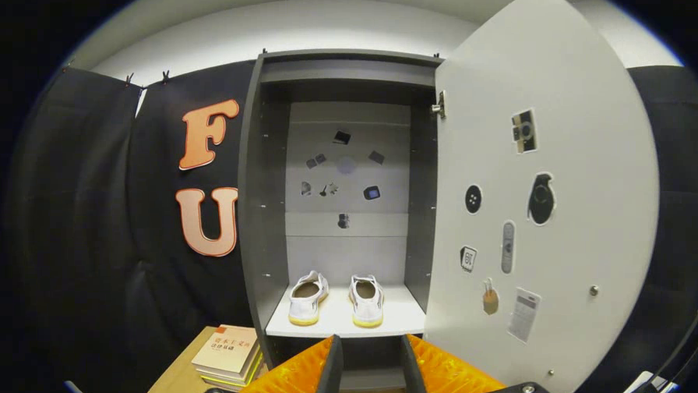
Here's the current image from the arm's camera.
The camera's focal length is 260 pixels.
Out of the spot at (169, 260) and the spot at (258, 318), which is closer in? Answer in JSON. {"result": "spot at (258, 318)"}
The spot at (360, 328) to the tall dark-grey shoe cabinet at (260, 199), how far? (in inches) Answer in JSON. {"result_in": 13.9}
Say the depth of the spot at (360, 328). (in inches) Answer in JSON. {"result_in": 17.3}
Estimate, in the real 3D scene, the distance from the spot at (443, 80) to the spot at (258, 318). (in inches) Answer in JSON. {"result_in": 23.9}
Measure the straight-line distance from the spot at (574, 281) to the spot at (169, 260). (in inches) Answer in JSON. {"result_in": 44.8}
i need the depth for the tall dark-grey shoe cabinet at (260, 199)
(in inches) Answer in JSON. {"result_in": 18.9}
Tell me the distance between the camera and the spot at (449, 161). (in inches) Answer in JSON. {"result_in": 15.2}
